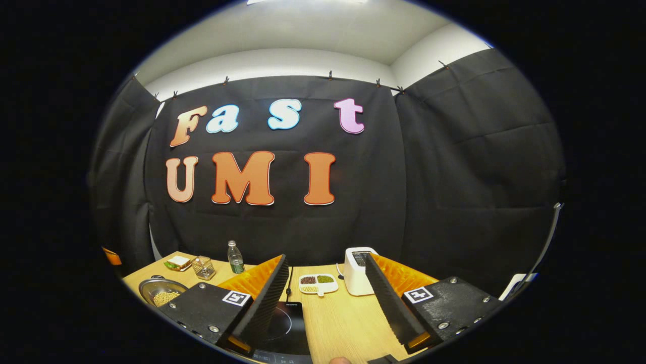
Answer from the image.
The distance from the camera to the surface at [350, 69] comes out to 39.2 in.
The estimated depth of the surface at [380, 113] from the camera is 38.1 in.
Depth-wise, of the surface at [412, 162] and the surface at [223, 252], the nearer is the surface at [223, 252].
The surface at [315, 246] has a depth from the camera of 33.9 in.
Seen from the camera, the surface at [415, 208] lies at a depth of 34.2 in.
